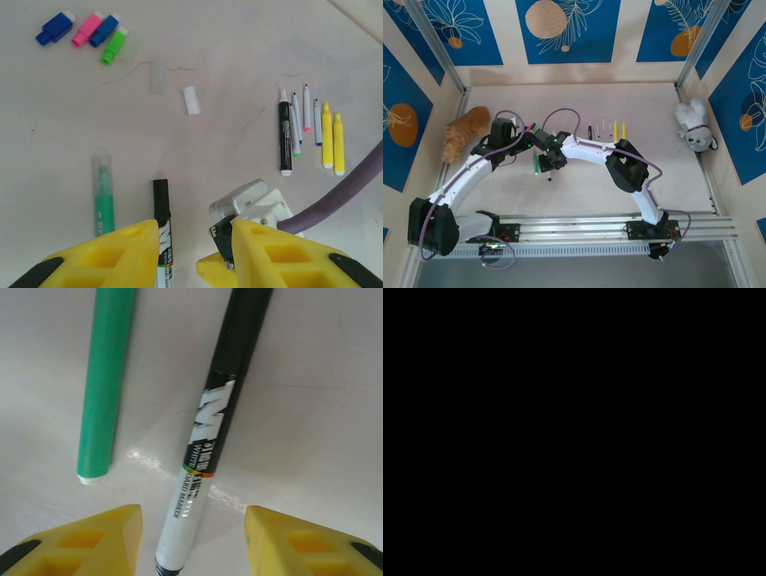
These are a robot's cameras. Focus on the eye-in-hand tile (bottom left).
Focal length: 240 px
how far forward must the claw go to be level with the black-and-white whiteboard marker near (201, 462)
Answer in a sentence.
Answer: Moving straight along its axis, the tool tip reaches the level of the black-and-white whiteboard marker near (201, 462) after 1.5 centimetres.
